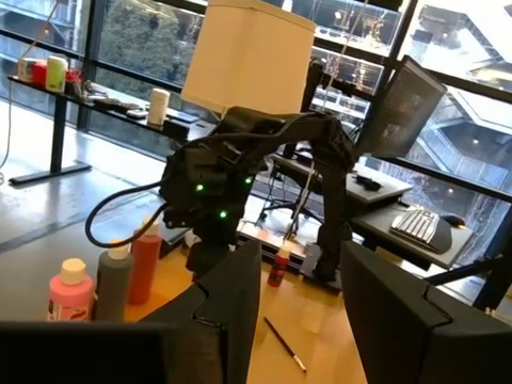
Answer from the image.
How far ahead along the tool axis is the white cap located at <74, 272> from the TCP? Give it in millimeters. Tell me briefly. 273 millimeters or so.
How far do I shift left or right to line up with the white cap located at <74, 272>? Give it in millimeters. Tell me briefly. 254 millimeters to the left or so.
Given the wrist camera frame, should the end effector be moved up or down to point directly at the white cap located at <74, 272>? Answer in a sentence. It has to go down to point at the white cap located at <74, 272>.
